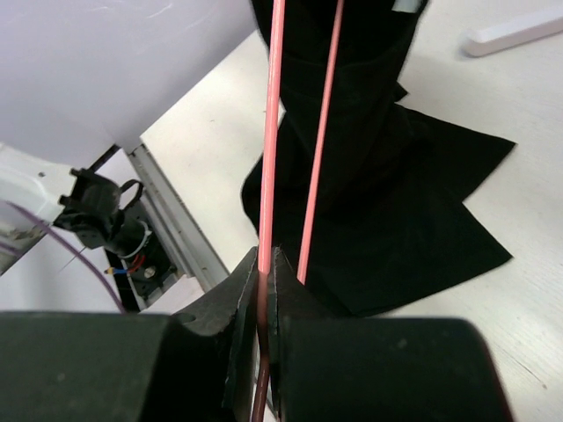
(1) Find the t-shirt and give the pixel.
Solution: (387, 176)
